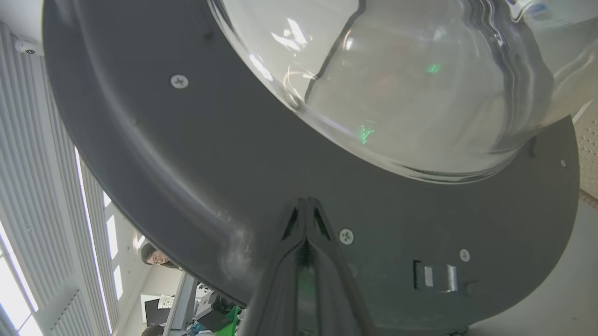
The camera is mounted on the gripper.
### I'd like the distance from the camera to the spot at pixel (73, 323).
2.86 metres

